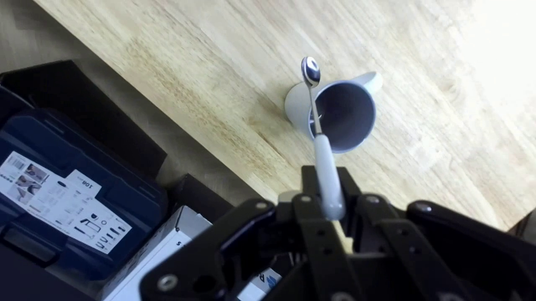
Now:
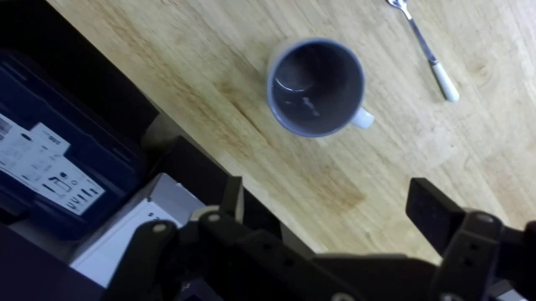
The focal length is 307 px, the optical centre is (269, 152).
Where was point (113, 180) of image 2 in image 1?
[140, 216]
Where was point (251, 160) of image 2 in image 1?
[276, 179]
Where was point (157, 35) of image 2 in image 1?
[196, 85]
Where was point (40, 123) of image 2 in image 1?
[75, 170]
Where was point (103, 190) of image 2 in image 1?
[130, 227]
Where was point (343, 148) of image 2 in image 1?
[349, 161]
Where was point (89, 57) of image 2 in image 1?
[103, 108]
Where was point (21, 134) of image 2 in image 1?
[57, 182]
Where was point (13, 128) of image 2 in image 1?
[50, 176]
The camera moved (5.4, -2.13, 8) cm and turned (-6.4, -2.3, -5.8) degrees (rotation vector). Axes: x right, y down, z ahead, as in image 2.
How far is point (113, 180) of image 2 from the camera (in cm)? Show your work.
In image 1: (140, 216)
Lens distortion: small
With the camera's turn undone = (140, 216) rotated by (6.4, 2.3, 5.8) degrees = (152, 168)
Shift in x = 152 - 113 = 39 px
Pixels from centre = 152 - 269 = -117 px
Depth = (focal length * move right - pixels from centre * move ahead) / shift = (307 * 5.4 - (-117) * 8) / 39 = (1657.8 - (-936)) / 39 = 2593.8 / 39 = 66.5 cm
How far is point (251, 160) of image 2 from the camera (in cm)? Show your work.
In image 1: (276, 179)
Lens distortion: small
With the camera's turn undone = (276, 179) rotated by (6.4, 2.3, 5.8) degrees = (287, 146)
Shift in x = 287 - 251 = 36 px
Pixels from centre = 287 - 269 = 18 px
Depth = (focal length * move right - pixels from centre * move ahead) / shift = (307 * 5.4 - 18 * 8) / 36 = (1657.8 - 144) / 36 = 1513.8 / 36 = 42.0 cm
